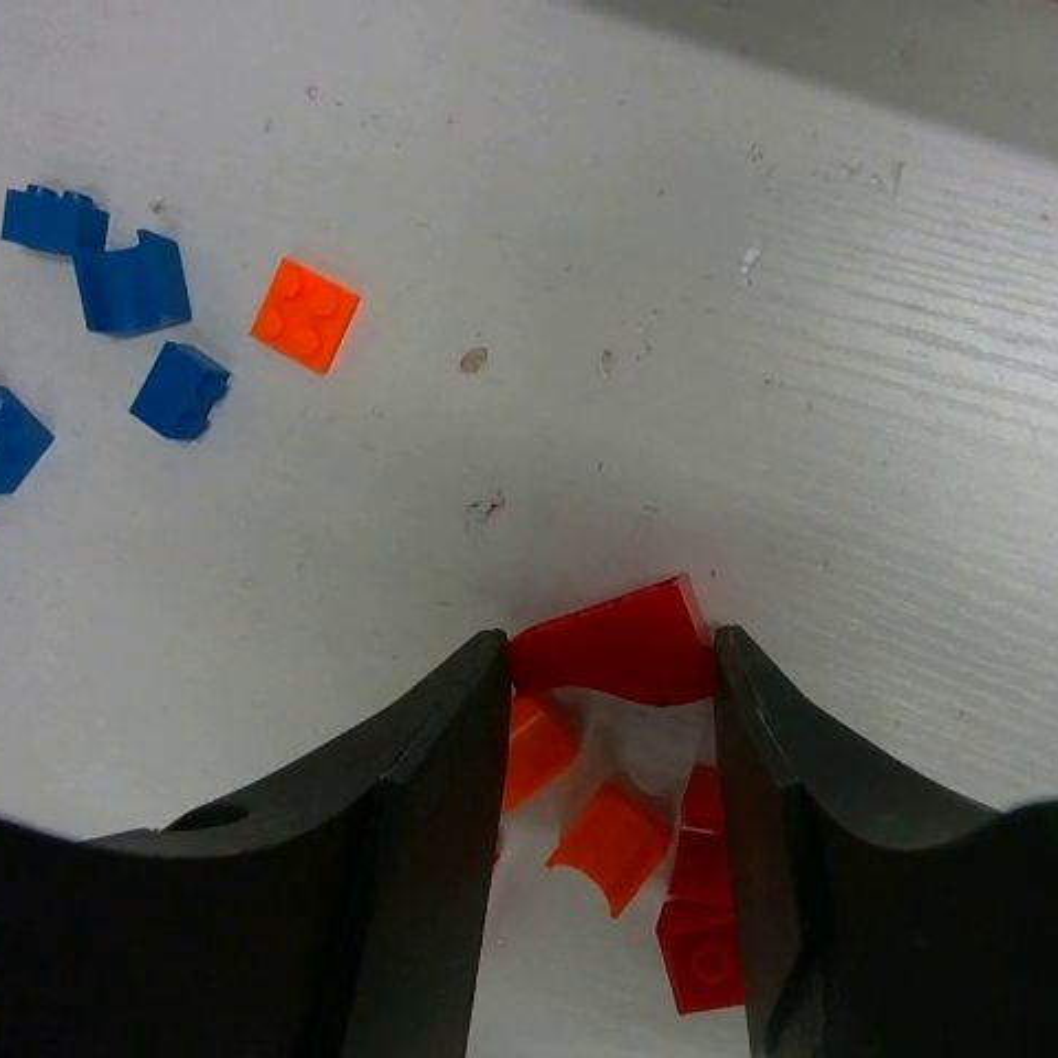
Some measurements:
**Do you know how wide the small dark blue lego at (49, 221) is? Use cm.**
1.2 centimetres

**Before I do anything, I need to know how wide the orange lego at (309, 309) is. Use cm.**
1.6 centimetres

**Tell me how far it is between the orange lego at (309, 309) and the small dark blue lego at (49, 221). Use cm.**
5.3 centimetres

**How much distance separates the camera from the small dark blue lego at (49, 221)? Use cm.**
16.2 centimetres

